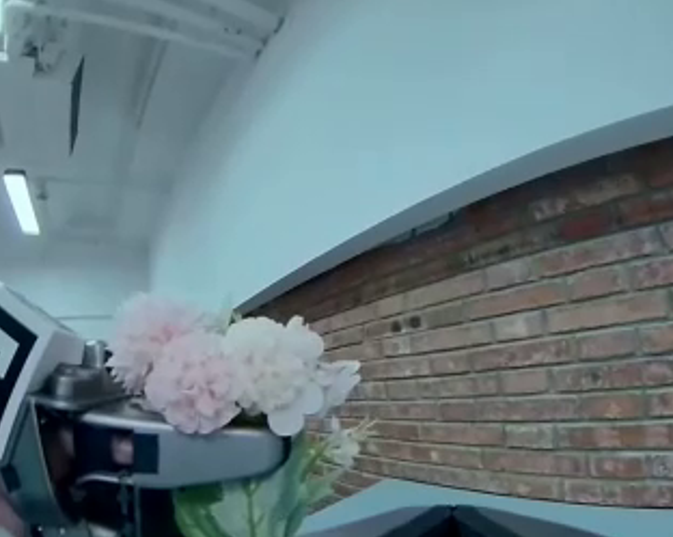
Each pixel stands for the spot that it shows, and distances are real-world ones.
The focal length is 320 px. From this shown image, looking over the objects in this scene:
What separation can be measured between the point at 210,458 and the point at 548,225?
2.153 feet

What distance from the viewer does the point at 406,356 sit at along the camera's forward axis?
830 millimetres

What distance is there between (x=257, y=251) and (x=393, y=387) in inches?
30.79

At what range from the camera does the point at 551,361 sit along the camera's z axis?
1.676 ft

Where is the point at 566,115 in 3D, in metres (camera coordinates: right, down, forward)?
(0.345, -0.275, 0.441)

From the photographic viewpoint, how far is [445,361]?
722 mm

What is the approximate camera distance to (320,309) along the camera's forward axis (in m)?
1.194

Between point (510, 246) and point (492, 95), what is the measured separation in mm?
305

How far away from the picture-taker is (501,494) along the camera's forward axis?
1.763 ft

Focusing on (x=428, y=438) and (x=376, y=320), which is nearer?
(x=428, y=438)

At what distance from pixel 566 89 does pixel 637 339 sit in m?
0.455

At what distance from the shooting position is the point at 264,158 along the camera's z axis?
143.6 centimetres

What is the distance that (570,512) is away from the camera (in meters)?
0.382

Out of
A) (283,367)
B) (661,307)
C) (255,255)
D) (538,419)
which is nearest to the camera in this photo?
(283,367)

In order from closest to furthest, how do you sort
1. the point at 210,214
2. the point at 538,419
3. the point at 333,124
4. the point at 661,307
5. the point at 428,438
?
the point at 661,307 → the point at 538,419 → the point at 428,438 → the point at 333,124 → the point at 210,214

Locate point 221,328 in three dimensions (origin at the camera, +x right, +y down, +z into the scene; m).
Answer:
(-0.061, 0.029, 0.176)

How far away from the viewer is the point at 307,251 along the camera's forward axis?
3.402 ft

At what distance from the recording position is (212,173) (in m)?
2.136

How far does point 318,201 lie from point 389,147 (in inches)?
11.90

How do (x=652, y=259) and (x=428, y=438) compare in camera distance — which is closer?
(x=652, y=259)

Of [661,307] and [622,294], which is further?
[622,294]

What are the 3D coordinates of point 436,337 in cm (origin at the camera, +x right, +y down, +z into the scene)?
(23.7, 16.3, 75.5)

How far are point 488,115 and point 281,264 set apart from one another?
0.806 meters
